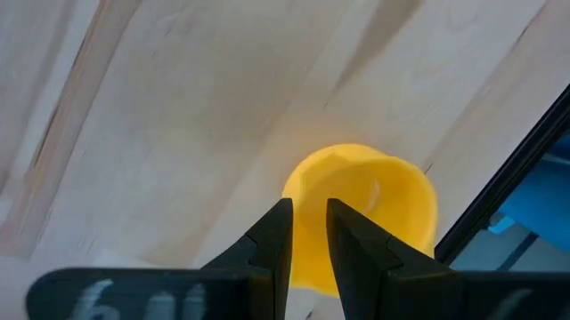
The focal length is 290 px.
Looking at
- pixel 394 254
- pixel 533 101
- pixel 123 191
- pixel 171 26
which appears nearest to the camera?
pixel 394 254

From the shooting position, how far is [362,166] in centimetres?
13.6

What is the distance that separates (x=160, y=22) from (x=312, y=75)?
71mm

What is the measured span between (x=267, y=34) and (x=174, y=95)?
0.05m

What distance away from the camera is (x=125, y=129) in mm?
134

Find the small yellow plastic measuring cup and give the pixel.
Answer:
(365,209)

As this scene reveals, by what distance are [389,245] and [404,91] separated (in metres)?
0.11

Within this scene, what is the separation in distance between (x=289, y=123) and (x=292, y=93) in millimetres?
15

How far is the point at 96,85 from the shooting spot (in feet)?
0.41

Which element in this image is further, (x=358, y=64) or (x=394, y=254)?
(x=358, y=64)

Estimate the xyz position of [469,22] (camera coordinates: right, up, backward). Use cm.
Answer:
(9.5, 7.3, -14.9)

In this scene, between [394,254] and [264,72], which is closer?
[394,254]

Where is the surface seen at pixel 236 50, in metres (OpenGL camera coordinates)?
(-0.023, 0.051, -0.131)

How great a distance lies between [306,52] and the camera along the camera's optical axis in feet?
0.45

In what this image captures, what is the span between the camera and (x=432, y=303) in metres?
0.04

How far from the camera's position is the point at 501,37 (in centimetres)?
15.5

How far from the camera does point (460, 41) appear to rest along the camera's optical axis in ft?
0.49

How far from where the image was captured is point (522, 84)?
0.17 metres
